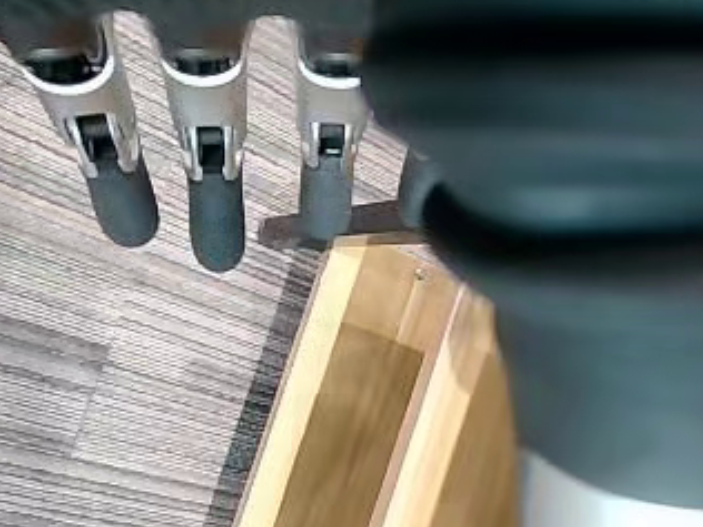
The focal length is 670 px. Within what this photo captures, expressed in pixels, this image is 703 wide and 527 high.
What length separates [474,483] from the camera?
37.3 cm

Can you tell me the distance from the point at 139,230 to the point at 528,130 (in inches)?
5.00

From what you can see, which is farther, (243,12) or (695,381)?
(243,12)

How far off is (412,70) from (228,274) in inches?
21.34

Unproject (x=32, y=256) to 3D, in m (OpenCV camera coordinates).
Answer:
(-0.249, -0.006, 0.503)

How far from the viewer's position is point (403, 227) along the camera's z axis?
1.351 ft

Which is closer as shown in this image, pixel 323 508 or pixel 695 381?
pixel 695 381

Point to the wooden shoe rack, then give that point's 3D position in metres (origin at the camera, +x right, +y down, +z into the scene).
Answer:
(321, 523), at (-0.023, 0.207, 0.514)

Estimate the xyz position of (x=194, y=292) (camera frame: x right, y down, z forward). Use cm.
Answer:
(-13.6, 2.5, 57.1)

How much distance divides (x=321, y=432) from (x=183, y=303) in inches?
6.47

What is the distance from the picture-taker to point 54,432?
51.2 cm

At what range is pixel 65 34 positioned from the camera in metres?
0.10

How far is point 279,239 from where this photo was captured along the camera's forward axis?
0.58 metres

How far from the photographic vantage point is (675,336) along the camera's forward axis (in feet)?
0.18

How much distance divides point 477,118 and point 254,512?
1.635 feet

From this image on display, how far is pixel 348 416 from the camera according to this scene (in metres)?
0.53

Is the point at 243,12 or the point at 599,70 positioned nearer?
the point at 599,70

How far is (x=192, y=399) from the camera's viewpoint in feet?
1.88
